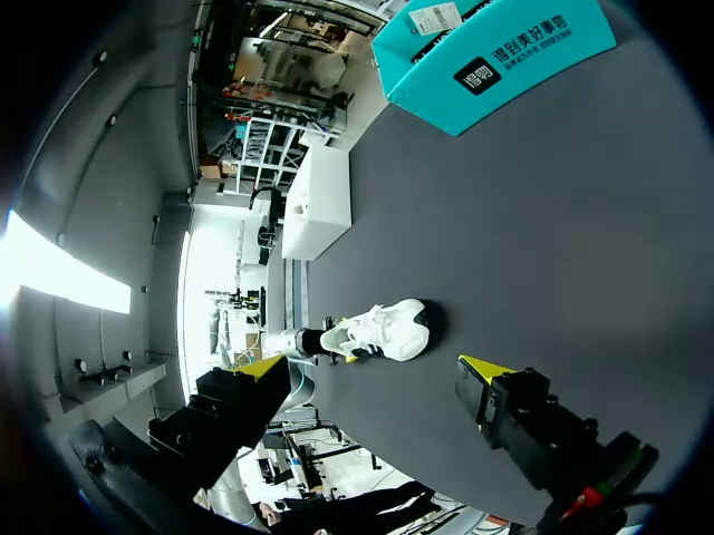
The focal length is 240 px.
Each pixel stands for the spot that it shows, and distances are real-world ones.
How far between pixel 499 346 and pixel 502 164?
0.264 metres

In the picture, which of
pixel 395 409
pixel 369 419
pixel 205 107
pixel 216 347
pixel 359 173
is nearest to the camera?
pixel 395 409

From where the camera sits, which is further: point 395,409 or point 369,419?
point 369,419

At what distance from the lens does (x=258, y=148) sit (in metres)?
3.157

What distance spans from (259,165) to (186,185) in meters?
1.985

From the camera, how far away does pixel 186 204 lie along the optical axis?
376.2 centimetres

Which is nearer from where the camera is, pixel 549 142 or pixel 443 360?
pixel 549 142

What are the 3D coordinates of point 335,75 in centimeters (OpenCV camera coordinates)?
(-78.5, -407.1, 345.2)

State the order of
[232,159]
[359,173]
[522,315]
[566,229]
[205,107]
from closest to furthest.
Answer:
1. [566,229]
2. [522,315]
3. [359,173]
4. [205,107]
5. [232,159]

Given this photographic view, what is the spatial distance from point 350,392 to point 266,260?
3752mm

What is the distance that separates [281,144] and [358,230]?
14.425 feet

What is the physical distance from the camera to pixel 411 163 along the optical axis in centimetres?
46.6

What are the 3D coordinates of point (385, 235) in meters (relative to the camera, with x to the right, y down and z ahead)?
(0.027, -0.090, 0.541)

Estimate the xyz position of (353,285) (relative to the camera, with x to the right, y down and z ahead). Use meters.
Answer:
(-0.058, 0.033, 0.664)

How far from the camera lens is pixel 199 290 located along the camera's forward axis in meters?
3.836

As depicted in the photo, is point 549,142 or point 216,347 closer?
point 549,142

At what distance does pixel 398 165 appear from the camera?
505 millimetres

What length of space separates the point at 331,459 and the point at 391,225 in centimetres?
391.9

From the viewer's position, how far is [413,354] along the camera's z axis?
0.385 metres

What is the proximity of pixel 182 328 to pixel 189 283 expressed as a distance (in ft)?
3.075

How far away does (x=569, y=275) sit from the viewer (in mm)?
204

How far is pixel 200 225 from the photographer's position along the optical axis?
4033 mm

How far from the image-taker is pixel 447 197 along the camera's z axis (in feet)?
1.243
